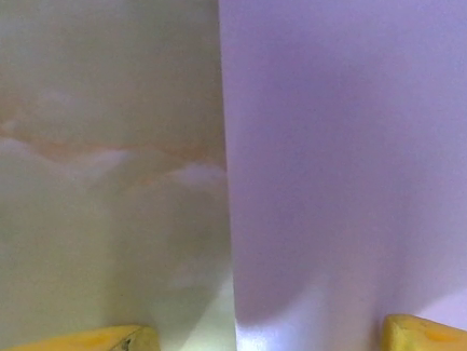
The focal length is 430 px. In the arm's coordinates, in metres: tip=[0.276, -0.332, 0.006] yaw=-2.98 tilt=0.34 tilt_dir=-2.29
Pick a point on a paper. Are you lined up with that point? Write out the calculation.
Paper: at (411, 59)
Where the gripper would land: (261, 308)
Offset right in the picture ≈ 0.029 m
Offset up in the picture ≈ 0.054 m
Picture right, in the arm's axes = (cos(yaw), sin(yaw)) = (cos(-2.98), sin(-2.98)) = (-0.987, -0.161)
Picture up, in the arm's axes = (-sin(yaw), cos(yaw)) = (0.161, -0.987)
Move = offset right × picture right + offset up × picture up = 0.029 × (-0.987, -0.161) + 0.054 × (0.161, -0.987) = (-0.020, -0.058) m
New position = tip + move = (0.276, -0.332) + (-0.020, -0.058) = (0.256, -0.390) m
Distance to move = √((-0.020)² + (-0.058)²) = 0.061 m
Lined up (within 0.02 m)? 0.061 ≥ 0.02, so no
